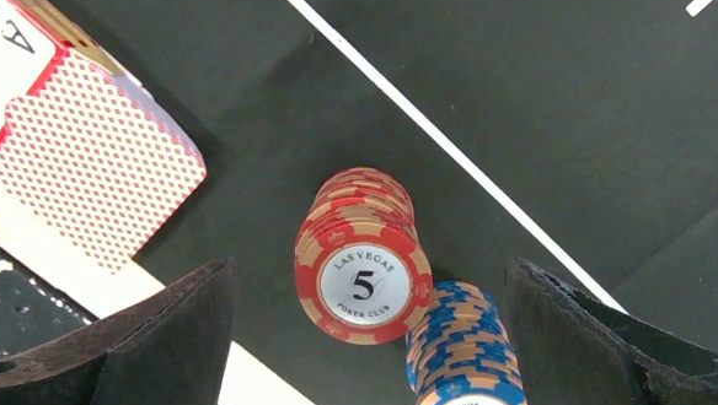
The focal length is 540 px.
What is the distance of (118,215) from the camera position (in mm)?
208

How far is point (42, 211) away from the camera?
0.685 feet

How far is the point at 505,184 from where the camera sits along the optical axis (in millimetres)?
211

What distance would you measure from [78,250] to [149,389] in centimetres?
14.4

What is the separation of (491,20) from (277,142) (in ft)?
0.305

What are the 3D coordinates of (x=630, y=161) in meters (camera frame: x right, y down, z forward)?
(0.106, -0.016, 0.204)

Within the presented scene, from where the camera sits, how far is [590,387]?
0.090m

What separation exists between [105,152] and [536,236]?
0.171 meters

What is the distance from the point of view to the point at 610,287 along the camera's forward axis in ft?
0.726

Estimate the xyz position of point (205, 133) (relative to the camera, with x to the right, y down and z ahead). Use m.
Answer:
(-0.061, -0.027, 0.214)

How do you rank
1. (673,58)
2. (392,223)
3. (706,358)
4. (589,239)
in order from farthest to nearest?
(589,239)
(673,58)
(392,223)
(706,358)

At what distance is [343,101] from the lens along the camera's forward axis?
20.5cm

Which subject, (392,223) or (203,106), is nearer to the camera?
(392,223)

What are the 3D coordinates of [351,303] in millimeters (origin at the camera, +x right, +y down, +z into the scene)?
(-2, 30, 157)

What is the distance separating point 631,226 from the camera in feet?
0.696

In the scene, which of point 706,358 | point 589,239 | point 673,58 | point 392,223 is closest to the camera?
point 706,358

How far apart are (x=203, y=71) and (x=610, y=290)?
0.188 metres

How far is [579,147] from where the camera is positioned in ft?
0.669

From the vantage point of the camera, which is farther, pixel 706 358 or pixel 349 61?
pixel 349 61

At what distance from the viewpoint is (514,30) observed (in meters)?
0.192

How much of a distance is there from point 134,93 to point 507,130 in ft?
0.461

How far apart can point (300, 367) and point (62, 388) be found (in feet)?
0.611

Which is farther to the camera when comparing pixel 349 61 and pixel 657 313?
pixel 657 313
